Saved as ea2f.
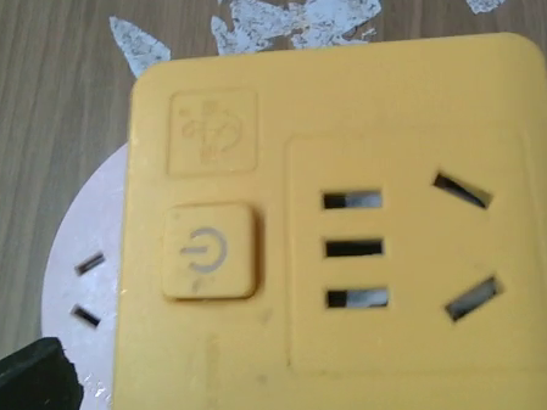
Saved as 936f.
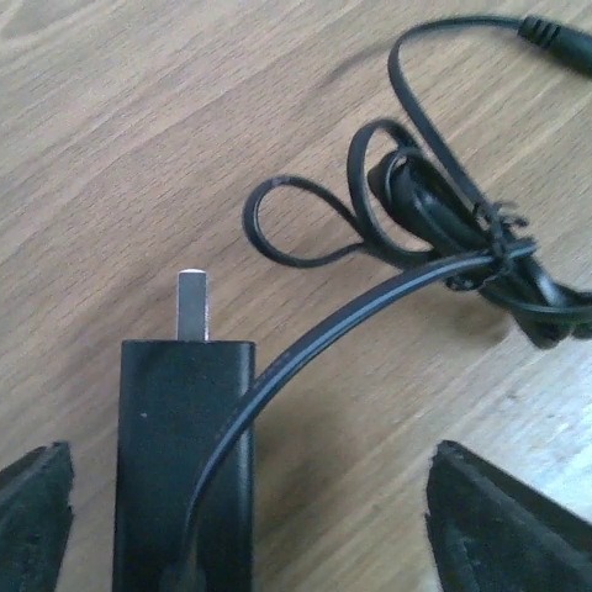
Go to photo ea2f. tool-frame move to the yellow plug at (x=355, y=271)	0.7 cm right / 3.7 cm up / 2.2 cm back
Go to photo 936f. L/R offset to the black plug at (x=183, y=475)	1.1 cm left
